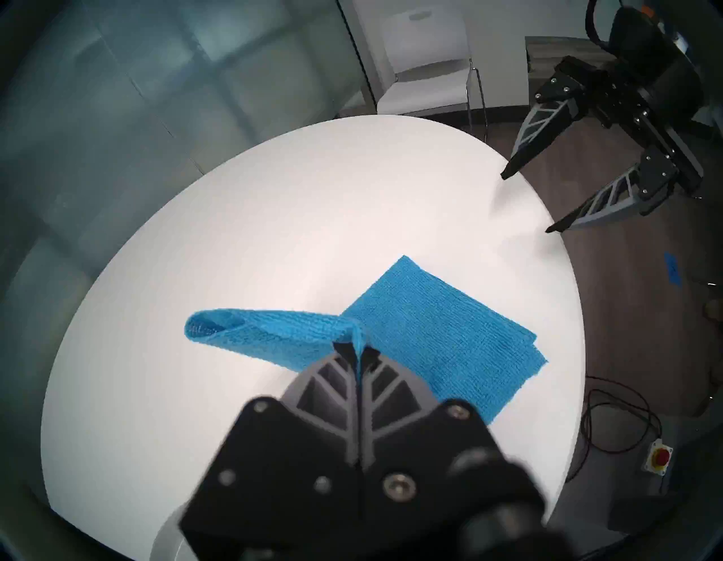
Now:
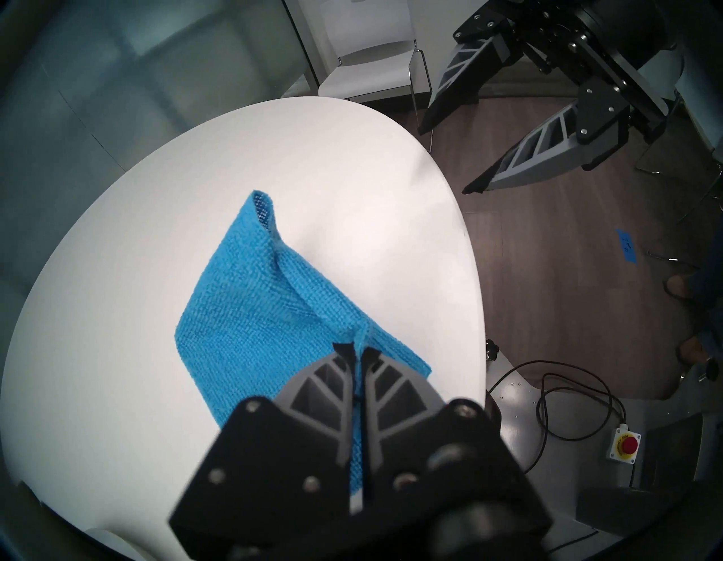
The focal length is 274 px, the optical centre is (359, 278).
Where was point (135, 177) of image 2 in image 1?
[222, 176]
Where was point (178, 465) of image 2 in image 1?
hidden
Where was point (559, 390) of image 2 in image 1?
[603, 405]
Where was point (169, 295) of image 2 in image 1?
[289, 277]
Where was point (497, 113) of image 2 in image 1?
hidden
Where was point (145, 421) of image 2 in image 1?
[275, 382]
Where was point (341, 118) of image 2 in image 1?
[431, 135]
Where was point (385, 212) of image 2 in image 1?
[489, 217]
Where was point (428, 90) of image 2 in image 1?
[482, 106]
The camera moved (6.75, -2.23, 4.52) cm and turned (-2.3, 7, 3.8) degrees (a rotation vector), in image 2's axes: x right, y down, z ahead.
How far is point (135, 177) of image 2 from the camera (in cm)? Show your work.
In image 1: (222, 176)
Lens distortion: too large to triangulate
Estimated depth: about 50.5 cm
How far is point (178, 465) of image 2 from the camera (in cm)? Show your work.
In image 1: hidden, so can't triangulate
Estimated depth: about 15.2 cm
